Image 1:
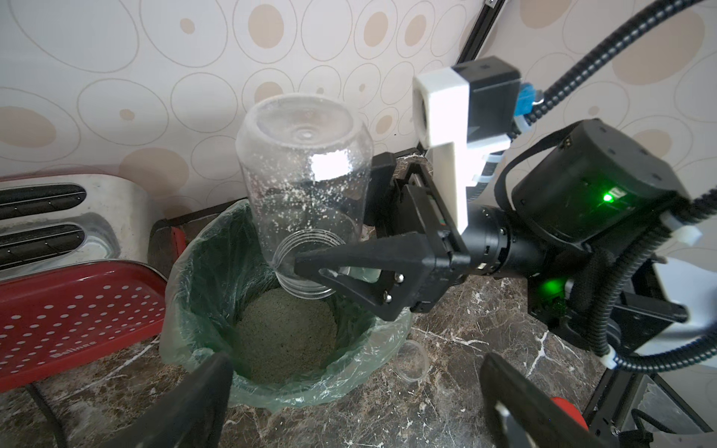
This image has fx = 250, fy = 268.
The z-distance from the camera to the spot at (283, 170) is 0.11 m.
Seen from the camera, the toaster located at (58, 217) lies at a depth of 0.29 m.
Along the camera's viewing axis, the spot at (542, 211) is 0.17 m out.
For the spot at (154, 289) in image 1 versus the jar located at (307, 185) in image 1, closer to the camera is the jar located at (307, 185) in image 1.
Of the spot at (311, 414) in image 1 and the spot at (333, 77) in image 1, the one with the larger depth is the spot at (333, 77) in image 1.
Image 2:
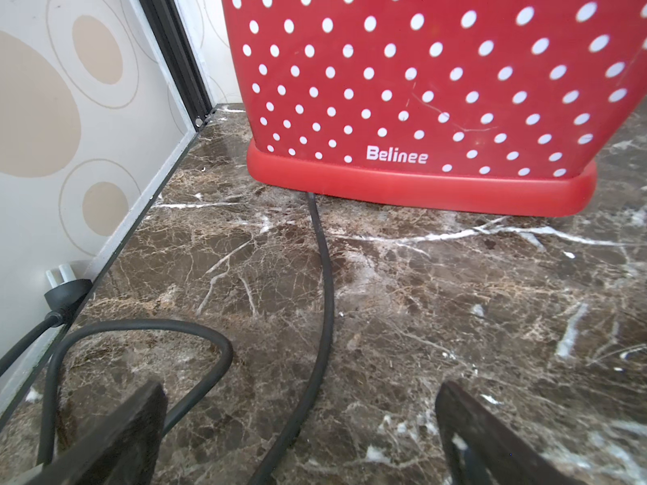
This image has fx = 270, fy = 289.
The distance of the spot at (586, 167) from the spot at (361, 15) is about 0.18 m.
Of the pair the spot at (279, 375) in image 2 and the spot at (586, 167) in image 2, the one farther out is the spot at (586, 167) in image 2.
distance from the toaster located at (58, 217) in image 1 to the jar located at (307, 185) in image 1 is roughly 0.36 m
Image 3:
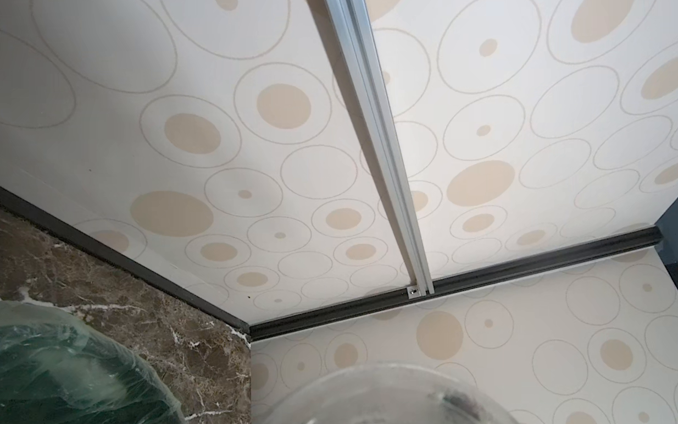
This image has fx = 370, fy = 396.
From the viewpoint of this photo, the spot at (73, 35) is 0.36 m away.
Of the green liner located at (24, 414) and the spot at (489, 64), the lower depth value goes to the green liner located at (24, 414).
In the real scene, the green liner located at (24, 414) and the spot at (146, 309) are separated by 0.36 m, point to point.
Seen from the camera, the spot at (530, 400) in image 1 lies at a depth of 0.07 m.
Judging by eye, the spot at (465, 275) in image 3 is 0.83 m from the camera.
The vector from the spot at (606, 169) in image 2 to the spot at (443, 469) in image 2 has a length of 0.27 m.
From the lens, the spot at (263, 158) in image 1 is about 0.11 m away.
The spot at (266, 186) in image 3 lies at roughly 0.54 m from the camera.
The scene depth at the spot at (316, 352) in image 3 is 0.87 m.
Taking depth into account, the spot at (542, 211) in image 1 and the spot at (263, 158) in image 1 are 0.18 m apart.
